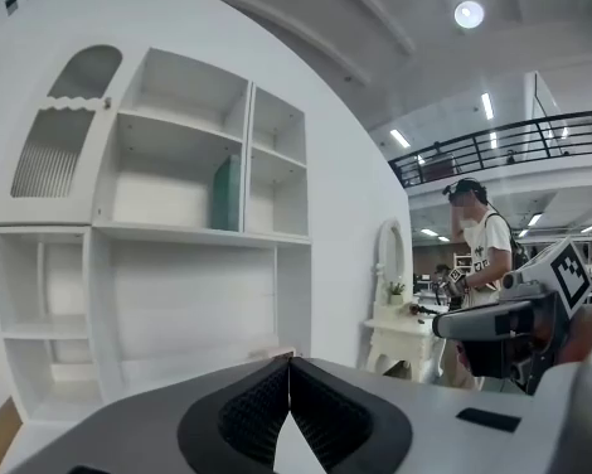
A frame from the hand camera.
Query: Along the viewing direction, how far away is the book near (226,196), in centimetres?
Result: approximately 58.3 cm
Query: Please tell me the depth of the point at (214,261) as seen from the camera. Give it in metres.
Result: approximately 0.756 m
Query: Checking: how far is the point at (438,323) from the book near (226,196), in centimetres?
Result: approximately 60.4 cm
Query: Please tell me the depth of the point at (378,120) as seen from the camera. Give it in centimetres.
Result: approximately 401.5 cm
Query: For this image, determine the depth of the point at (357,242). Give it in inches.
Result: approximately 53.1 in
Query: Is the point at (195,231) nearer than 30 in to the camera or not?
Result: yes
